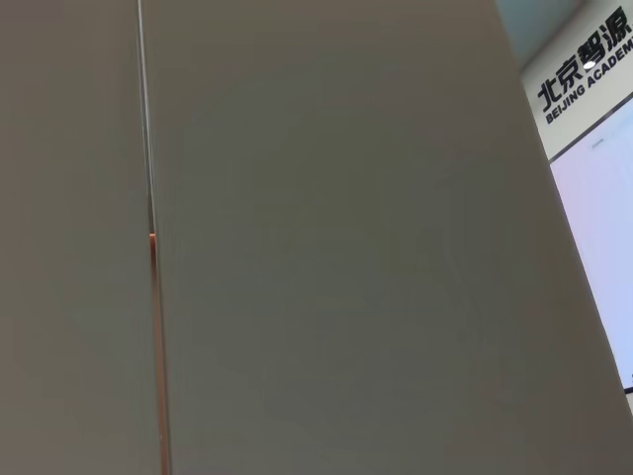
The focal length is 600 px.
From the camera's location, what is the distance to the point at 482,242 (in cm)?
54.2

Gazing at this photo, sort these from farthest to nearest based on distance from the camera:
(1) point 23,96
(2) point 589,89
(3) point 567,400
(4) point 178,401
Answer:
(2) point 589,89 > (3) point 567,400 > (1) point 23,96 > (4) point 178,401

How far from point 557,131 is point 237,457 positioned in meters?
6.365

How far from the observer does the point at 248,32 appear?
54.4 cm

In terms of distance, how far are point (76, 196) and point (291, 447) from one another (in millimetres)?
234

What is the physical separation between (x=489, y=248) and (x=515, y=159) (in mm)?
109

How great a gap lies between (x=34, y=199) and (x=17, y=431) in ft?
0.513

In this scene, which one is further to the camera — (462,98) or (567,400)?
(462,98)

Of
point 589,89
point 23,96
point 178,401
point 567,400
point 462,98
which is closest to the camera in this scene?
point 178,401

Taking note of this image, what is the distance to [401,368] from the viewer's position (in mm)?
468

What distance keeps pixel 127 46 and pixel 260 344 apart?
0.269 m

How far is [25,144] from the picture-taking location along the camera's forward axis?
43.6cm

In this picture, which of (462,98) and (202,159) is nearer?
(202,159)

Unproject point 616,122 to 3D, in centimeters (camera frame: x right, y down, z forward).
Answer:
(270.5, -107.7, 557.9)

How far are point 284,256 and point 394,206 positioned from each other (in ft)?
0.379

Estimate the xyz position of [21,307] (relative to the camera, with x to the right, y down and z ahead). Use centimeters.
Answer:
(-19.7, 4.5, 39.4)

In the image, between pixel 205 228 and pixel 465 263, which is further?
pixel 465 263

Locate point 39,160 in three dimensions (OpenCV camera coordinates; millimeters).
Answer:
(-204, -56, 435)

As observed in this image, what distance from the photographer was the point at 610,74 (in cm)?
570.5

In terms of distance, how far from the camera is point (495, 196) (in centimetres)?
56.8

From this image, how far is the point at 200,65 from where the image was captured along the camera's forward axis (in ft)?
1.679

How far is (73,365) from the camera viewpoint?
1.281ft

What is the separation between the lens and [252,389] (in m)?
0.423
